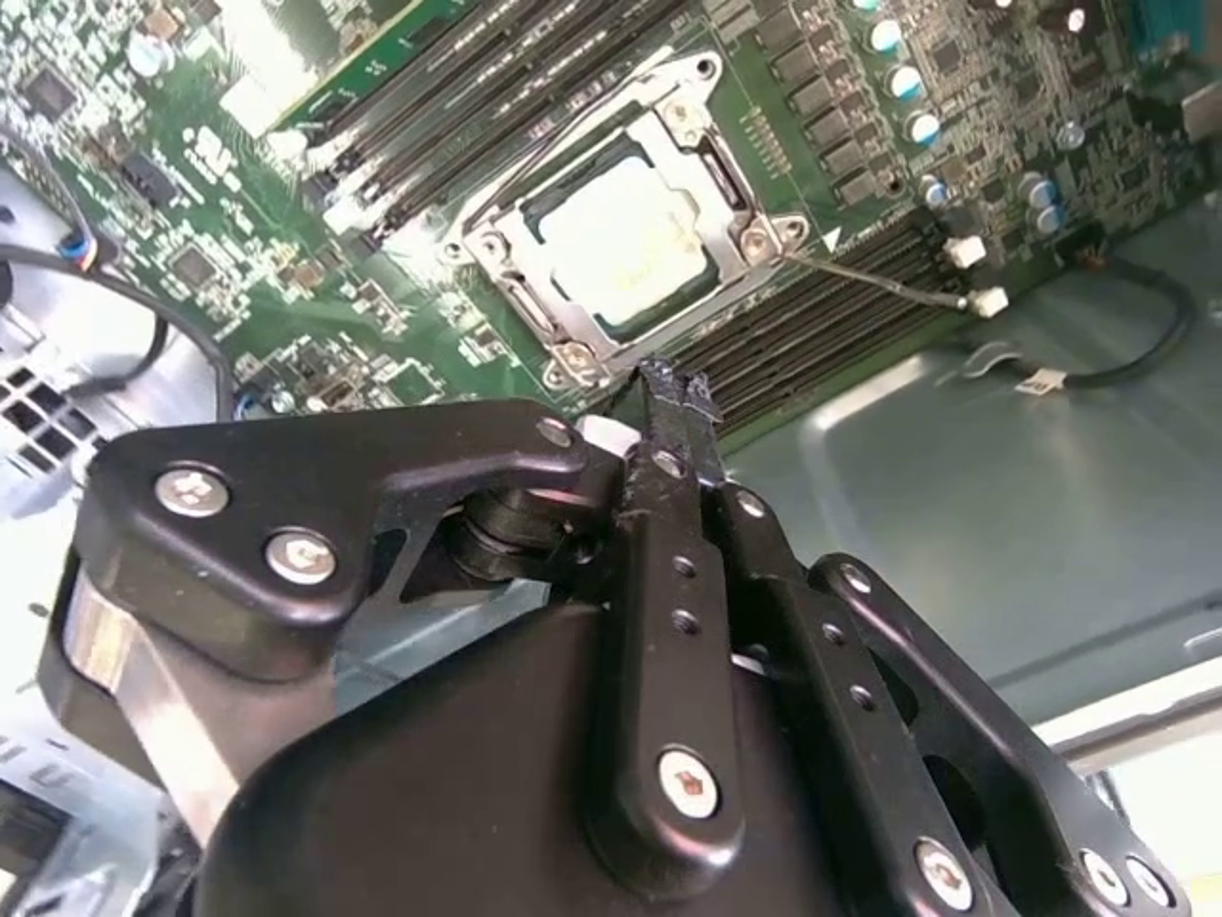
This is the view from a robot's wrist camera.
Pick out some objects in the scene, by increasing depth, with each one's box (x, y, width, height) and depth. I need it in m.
1. black cable: [995, 256, 204, 134]; 0.200 m
2. black cable: [0, 120, 97, 125]; 0.230 m
3. green motherboard: [0, 0, 1212, 413]; 0.231 m
4. black cable: [0, 245, 237, 177]; 0.249 m
5. black cable: [63, 317, 107, 82]; 0.276 m

